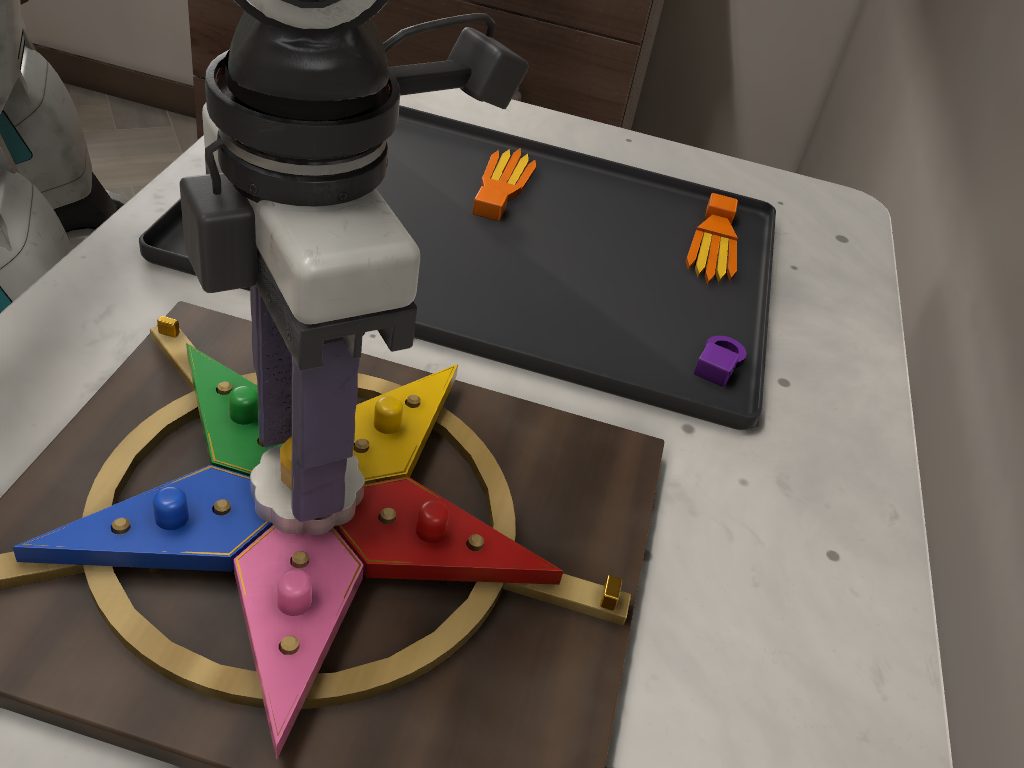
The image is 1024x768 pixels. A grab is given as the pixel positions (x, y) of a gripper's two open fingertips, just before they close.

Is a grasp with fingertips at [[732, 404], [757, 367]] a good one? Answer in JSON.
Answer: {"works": false, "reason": "misses"}

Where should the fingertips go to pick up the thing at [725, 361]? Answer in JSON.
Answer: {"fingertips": [[684, 356], [745, 382]]}

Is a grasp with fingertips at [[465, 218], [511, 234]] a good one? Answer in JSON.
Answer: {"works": false, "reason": "misses"}

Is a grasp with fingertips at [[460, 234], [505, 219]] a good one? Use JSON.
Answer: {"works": false, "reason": "slips"}

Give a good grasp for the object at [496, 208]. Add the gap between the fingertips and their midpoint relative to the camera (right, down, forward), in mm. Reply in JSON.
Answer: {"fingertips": [[463, 201], [516, 216]], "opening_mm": 46, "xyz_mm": [-18, -145, 787]}

